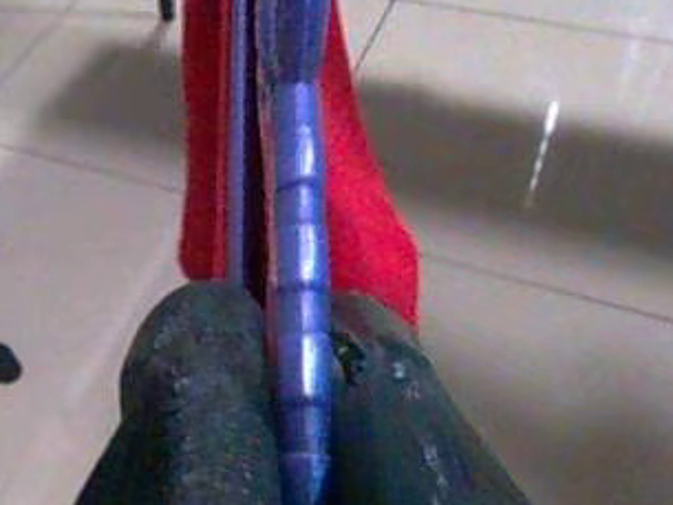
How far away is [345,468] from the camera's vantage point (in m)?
0.067

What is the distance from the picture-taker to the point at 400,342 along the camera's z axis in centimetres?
7.9

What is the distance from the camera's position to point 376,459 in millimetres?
66

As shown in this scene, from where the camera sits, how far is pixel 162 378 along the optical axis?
2.68 inches

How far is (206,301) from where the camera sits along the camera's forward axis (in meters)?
0.078

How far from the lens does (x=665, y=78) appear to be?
1310mm

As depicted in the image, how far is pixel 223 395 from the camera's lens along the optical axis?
67 millimetres

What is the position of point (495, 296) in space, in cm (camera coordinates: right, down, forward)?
(18.2, 5.3, 108.9)

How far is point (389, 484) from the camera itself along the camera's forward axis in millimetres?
63

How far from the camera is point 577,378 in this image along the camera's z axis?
3.283 feet

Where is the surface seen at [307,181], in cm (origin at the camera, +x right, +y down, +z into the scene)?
(-0.3, -0.6, 7.9)

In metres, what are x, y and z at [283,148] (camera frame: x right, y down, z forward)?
(-0.005, -0.009, 0.081)
